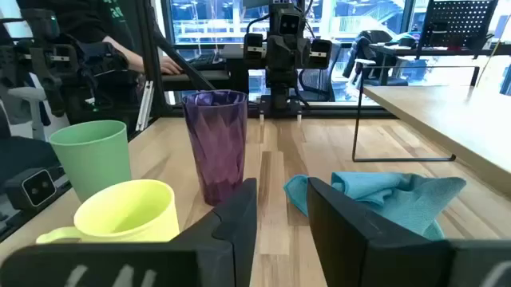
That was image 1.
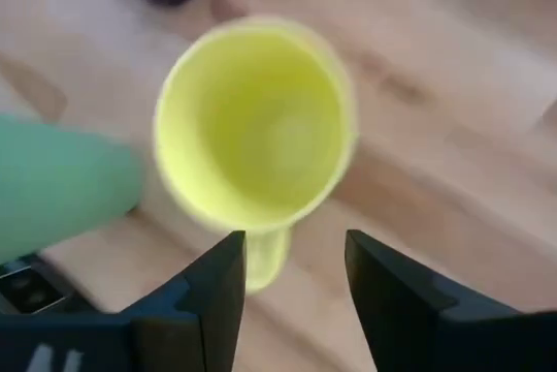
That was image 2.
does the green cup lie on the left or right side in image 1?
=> left
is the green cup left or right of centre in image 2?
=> left
